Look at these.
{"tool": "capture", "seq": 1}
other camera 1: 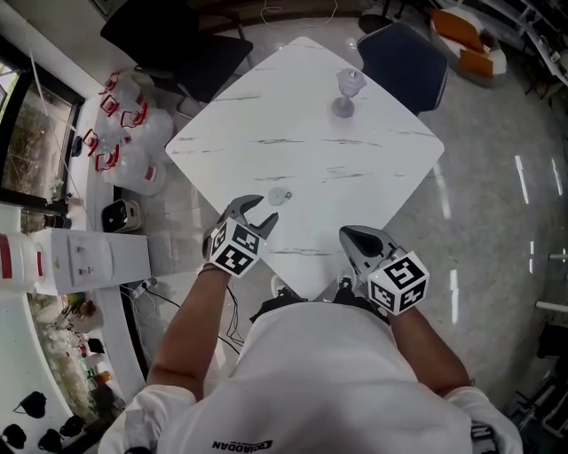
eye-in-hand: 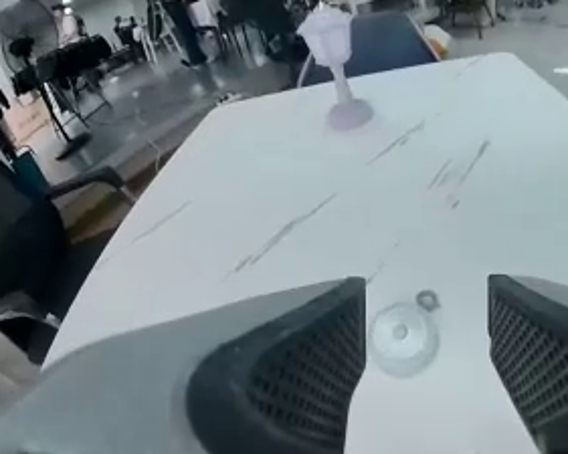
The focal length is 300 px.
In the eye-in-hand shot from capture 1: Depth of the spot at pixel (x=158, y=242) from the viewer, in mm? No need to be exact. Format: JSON {"value_mm": 445}
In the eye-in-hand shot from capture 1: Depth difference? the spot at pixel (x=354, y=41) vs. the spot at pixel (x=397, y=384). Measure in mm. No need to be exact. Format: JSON {"value_mm": 589}
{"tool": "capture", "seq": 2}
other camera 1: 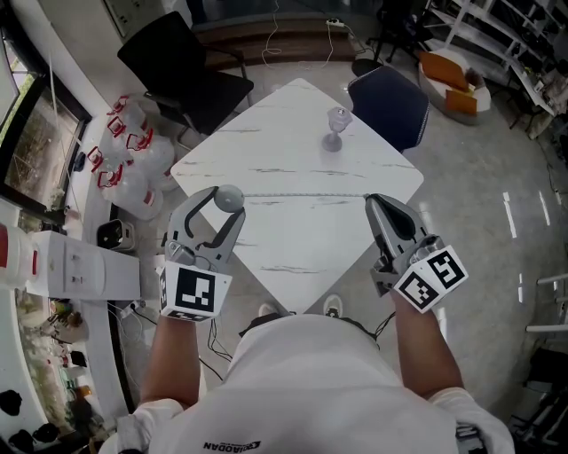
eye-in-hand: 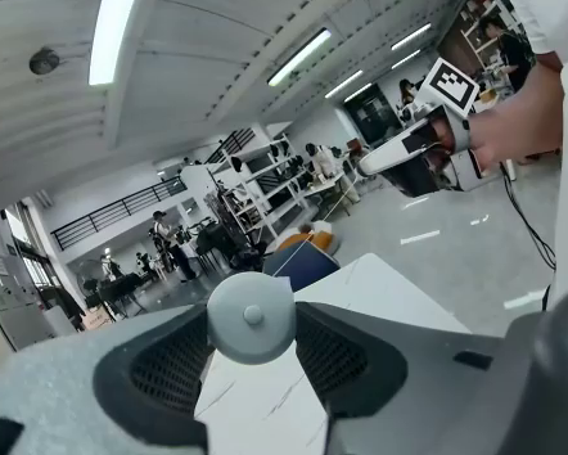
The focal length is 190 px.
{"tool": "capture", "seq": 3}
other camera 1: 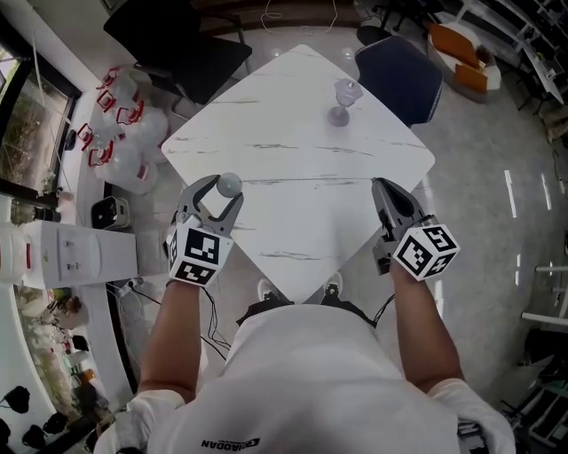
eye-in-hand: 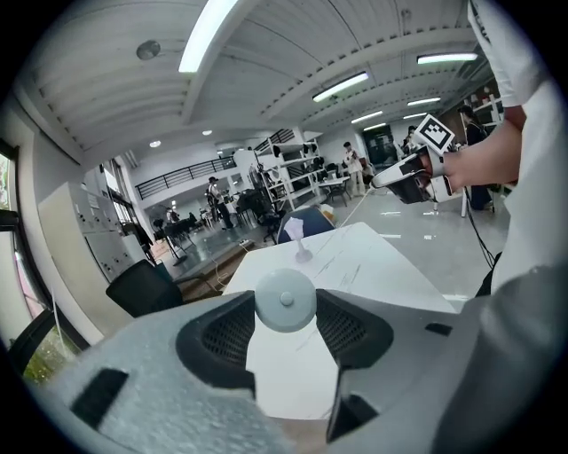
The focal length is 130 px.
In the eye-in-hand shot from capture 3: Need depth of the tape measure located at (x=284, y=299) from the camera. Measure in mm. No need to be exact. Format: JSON {"value_mm": 90}
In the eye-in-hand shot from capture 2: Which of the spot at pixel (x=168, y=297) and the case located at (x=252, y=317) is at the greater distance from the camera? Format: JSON {"value": "spot at pixel (x=168, y=297)"}
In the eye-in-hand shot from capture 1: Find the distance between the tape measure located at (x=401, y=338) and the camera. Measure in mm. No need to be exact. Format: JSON {"value_mm": 227}
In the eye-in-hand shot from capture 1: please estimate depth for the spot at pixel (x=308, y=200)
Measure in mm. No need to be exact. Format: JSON {"value_mm": 380}
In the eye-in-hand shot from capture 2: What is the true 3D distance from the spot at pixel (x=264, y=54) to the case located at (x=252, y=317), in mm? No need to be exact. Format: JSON {"value_mm": 3231}
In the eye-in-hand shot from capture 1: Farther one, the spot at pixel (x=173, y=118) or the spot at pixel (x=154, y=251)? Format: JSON {"value": "spot at pixel (x=173, y=118)"}
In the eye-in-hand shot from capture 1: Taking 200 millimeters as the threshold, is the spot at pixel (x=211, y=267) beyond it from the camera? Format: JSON {"value": true}
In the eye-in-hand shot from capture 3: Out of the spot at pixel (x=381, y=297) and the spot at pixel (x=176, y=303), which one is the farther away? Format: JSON {"value": "spot at pixel (x=176, y=303)"}
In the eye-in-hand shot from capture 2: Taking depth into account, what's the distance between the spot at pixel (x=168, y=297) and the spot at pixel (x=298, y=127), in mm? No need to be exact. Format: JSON {"value_mm": 5298}
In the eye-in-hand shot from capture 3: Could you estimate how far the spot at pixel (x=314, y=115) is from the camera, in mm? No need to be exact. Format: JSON {"value_mm": 3601}
